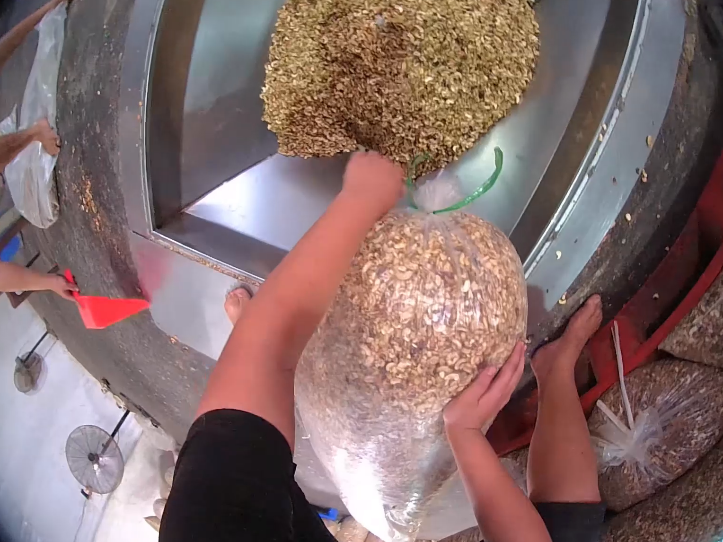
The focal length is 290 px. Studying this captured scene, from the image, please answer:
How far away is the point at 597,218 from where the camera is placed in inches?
15.43

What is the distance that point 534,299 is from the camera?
0.518m

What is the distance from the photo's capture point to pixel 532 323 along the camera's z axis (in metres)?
0.553

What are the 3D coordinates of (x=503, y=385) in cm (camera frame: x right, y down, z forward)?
(20.0, 16.2, 35.4)

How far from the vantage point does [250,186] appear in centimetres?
79.5

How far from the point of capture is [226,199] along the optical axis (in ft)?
2.538

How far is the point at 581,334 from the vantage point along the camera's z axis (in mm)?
484

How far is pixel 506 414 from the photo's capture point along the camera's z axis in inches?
27.57

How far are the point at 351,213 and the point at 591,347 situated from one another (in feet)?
2.144

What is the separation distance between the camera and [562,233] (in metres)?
0.431

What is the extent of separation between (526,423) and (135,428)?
9.875ft

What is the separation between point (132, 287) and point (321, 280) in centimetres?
95.1

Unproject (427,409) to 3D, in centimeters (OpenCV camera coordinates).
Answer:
(9.2, 19.4, 37.0)

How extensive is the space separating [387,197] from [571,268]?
0.390 metres

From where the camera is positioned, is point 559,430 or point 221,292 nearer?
point 559,430

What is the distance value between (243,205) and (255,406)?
684 millimetres

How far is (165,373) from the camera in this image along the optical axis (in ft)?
3.773

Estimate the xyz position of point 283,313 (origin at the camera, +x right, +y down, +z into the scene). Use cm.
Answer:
(-7.7, 4.2, 28.1)

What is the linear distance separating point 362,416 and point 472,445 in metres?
0.169
